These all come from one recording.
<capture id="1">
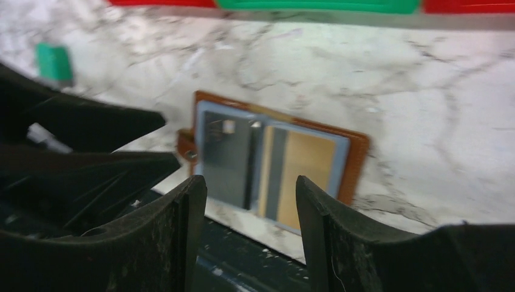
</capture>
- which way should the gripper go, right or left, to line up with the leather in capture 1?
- right
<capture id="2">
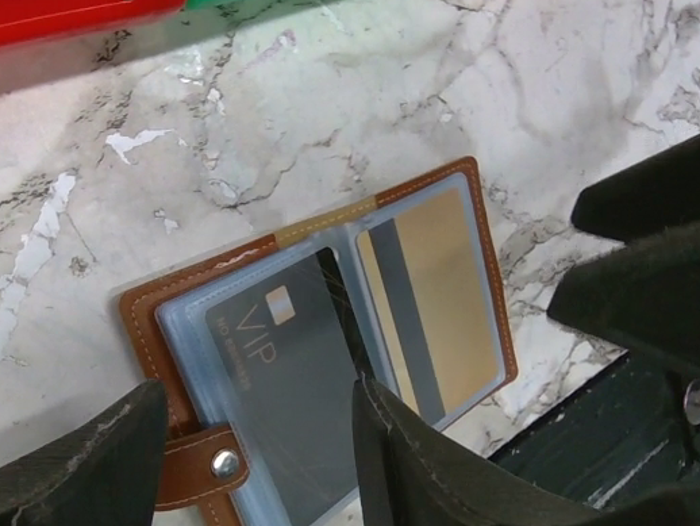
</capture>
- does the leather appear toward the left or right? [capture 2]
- left
